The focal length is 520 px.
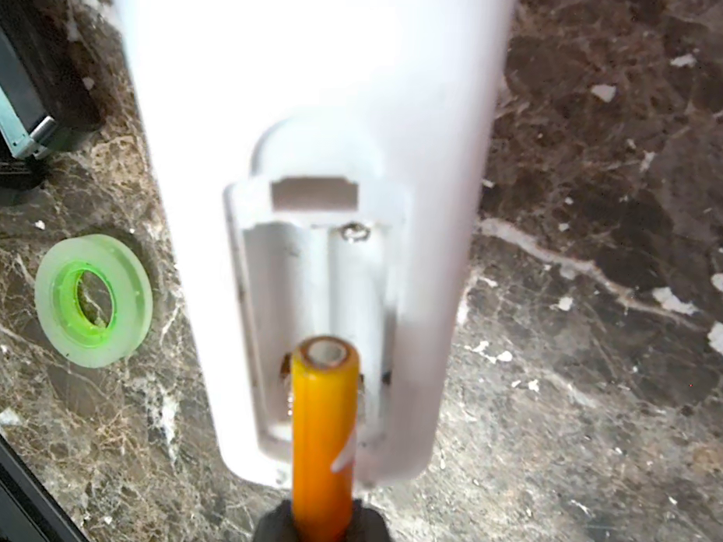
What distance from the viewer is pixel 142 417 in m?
0.222

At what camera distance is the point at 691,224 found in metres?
0.158

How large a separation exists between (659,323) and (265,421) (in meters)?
0.125

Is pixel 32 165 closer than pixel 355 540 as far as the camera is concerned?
No

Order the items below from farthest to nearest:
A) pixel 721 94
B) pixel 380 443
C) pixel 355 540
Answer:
pixel 721 94, pixel 380 443, pixel 355 540

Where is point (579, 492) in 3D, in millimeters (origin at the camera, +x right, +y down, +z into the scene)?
(70, 67, 181)

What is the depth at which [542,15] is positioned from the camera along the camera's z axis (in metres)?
0.156

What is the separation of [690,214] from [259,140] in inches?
5.52

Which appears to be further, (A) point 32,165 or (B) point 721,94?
(A) point 32,165

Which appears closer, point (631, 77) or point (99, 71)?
point (631, 77)

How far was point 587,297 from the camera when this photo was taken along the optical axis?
16.9 centimetres

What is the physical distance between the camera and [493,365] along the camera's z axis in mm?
180

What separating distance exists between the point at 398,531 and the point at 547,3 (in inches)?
6.88

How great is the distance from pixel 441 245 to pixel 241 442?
0.057 meters

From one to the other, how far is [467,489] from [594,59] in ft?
0.450

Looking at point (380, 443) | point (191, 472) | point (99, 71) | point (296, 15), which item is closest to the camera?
point (296, 15)

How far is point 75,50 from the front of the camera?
198mm

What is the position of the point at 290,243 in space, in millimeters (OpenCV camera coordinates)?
(-12, -4, 85)

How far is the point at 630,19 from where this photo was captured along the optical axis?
151 millimetres

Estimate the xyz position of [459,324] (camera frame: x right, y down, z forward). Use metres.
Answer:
(0.032, 0.017, 0.180)

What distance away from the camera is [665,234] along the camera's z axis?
160mm

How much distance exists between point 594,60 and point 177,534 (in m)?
0.234

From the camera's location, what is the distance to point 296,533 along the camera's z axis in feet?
0.289
